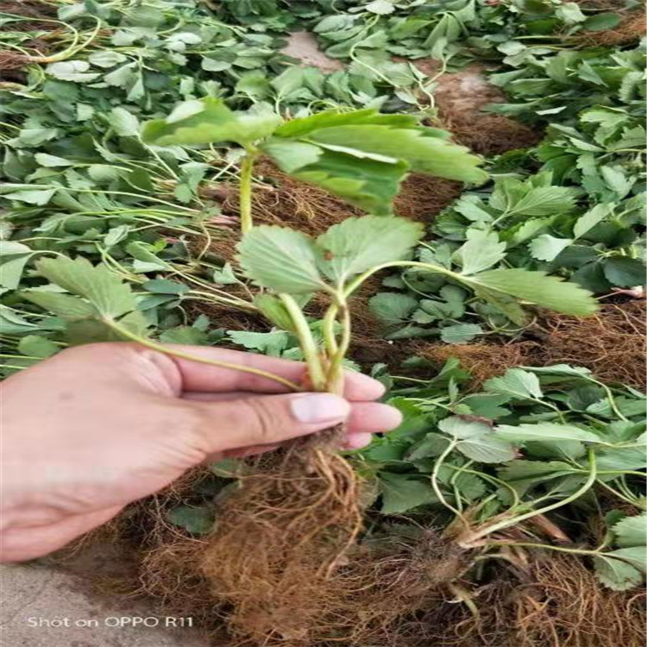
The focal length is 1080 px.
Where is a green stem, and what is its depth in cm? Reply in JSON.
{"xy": [197, 357], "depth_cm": 38.6}
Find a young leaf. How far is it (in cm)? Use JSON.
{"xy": [406, 148], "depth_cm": 35.9}
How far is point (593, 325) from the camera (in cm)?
54.9
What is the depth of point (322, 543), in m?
0.423
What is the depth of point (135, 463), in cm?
38.0
